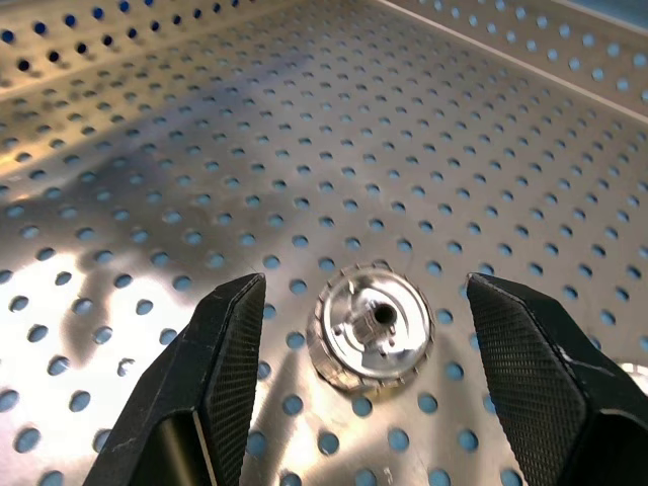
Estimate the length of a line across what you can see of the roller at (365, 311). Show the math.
True size ≈ 3.5 cm
Edges: (358, 267), (379, 389)
Size in pixels = sqrt((379 - 358)^2 + (389 - 267)^2) = 124 px
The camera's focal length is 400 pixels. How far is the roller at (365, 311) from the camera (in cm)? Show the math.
Distance = focal length * true size / size in pixels = 400 * 3.5 / 124 = 11.3 cm
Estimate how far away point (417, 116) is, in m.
0.218
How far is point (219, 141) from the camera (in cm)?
19.9
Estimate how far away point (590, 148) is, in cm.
20.9
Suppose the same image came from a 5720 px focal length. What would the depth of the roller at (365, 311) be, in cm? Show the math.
Distance = focal length * true size / size in pixels = 5720 * 3.5 / 124 = 161.5 cm
